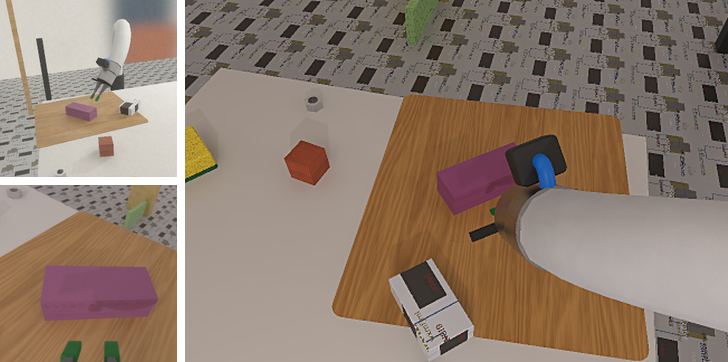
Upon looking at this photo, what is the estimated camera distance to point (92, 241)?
293 millimetres

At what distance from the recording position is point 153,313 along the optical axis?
0.665ft

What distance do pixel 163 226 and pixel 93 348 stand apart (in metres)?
2.333

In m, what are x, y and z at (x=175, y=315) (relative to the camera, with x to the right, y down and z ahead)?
(0.111, 0.054, 0.202)

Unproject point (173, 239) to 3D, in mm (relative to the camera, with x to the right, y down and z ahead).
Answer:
(1049, -419, 1973)

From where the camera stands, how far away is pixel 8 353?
0.166 metres

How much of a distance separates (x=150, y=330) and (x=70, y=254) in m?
0.159

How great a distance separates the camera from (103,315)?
190 mm

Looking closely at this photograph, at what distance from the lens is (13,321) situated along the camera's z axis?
18.7 cm

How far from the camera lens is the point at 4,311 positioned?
0.194m

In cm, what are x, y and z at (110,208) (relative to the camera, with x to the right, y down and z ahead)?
(31.3, -92.1, 236.7)

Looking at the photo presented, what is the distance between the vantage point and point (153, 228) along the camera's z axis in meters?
2.108

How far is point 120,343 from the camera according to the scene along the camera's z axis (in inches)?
6.91

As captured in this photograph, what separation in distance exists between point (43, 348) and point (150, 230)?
217.8 centimetres

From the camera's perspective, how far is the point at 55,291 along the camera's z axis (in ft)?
0.559
